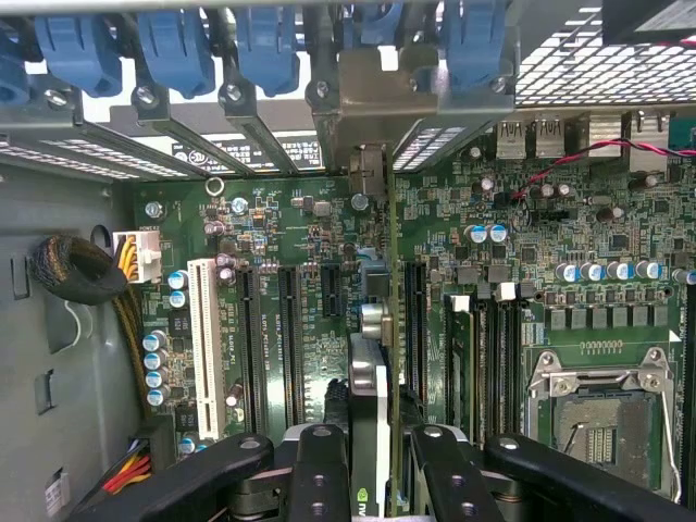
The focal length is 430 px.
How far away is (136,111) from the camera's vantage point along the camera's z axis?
3.96 inches

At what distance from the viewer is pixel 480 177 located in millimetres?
209

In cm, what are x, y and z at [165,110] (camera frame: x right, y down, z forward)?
(-4.2, -3.6, 10.0)

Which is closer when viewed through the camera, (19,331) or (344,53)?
(344,53)

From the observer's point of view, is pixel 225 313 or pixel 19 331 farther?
pixel 225 313

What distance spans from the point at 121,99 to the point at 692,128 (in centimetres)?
24.1

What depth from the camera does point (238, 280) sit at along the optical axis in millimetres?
209

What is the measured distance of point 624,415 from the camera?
21.8 cm

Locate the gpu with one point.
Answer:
[369, 404]

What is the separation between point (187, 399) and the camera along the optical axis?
215mm

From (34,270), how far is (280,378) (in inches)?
4.54

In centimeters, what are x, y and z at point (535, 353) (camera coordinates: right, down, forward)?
(9.6, 4.5, 21.6)

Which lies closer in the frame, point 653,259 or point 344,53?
point 344,53

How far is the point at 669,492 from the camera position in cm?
22.2

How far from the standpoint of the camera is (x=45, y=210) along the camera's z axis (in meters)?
0.156

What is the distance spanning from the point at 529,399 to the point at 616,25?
18.4 cm

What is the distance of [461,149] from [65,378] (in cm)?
19.7

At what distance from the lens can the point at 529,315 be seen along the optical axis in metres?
0.214
